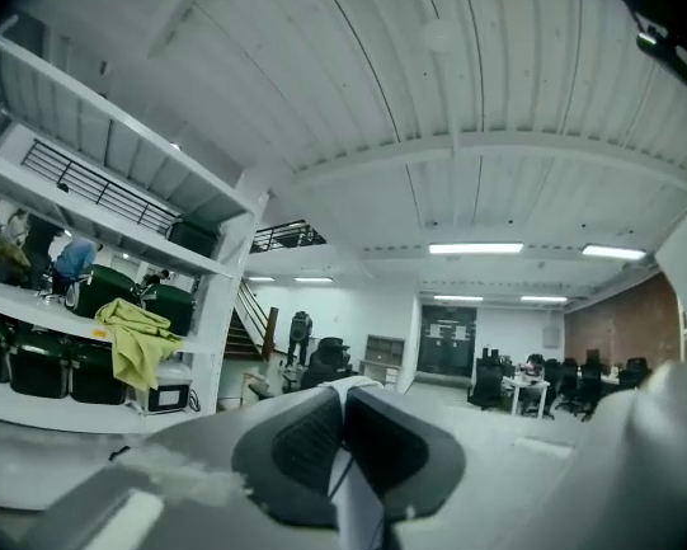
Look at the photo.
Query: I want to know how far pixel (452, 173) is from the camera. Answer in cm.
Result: 166.4 cm
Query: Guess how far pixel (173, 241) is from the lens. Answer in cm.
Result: 77.9 cm
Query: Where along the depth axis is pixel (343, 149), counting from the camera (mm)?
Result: 1690 mm
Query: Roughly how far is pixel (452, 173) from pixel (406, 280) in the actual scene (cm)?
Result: 288.9 cm
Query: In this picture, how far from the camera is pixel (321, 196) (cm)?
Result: 241.3 cm
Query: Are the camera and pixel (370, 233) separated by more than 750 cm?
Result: no
